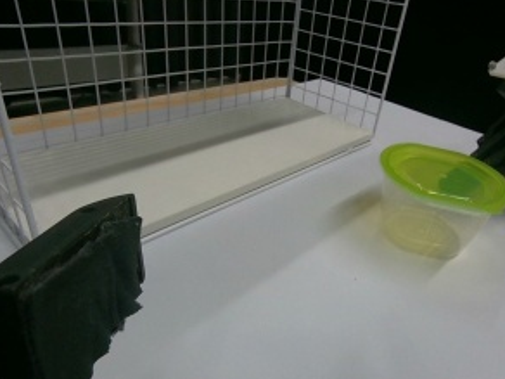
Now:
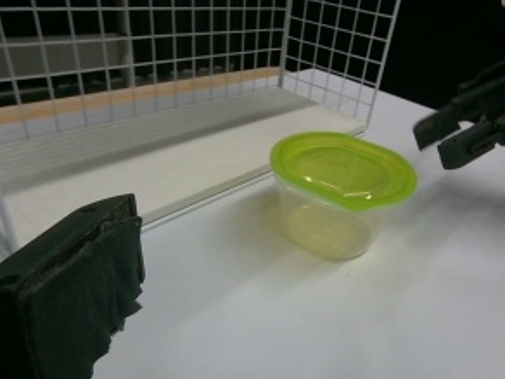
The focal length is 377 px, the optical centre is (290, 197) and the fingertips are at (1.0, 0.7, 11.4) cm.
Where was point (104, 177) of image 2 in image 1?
[119, 184]
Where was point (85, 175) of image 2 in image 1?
[102, 182]
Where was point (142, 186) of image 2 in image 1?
[156, 192]
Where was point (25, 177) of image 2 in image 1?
[44, 184]
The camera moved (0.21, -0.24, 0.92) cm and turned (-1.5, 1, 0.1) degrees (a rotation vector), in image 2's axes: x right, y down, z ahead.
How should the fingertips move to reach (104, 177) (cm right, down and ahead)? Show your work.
Match in image 1: (119, 184)
Lens distortion: small
With the camera's turn undone = (119, 184) rotated by (1.5, -1, -0.1) degrees = (111, 174)
Shift in x = 111 - 104 = 7 px, too small to triangulate
Depth by eye ~ 29.7 cm
Right of the camera = (x - centre x) * depth / focal length = (104 - 290) * 29.7 / 377 = -14.7 cm
Down from the camera = (y - centre y) * depth / focal length = (177 - 197) * 29.7 / 377 = -1.6 cm
Offset = (right, down, depth) - fingertips = (-14.7, -1.6, 29.7) - (1.0, 0.7, 11.4) = (-15.7, -2.3, 18.3) cm
Would closing now pinch that exact spot? no
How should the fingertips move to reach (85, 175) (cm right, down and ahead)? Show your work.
Match in image 1: (102, 182)
Lens distortion: small
With the camera's turn undone = (102, 182) rotated by (1.5, -1, -0.1) degrees = (93, 172)
Shift in x = 93 - 85 = 8 px, too small to triangulate
Depth by eye ~ 29.4 cm
Right of the camera = (x - centre x) * depth / focal length = (85 - 290) * 29.4 / 377 = -16.0 cm
Down from the camera = (y - centre y) * depth / focal length = (175 - 197) * 29.4 / 377 = -1.7 cm
Offset = (right, down, depth) - fingertips = (-16.0, -1.7, 29.4) - (1.0, 0.7, 11.4) = (-17.0, -2.4, 18.0) cm
Would closing now pinch that exact spot? no
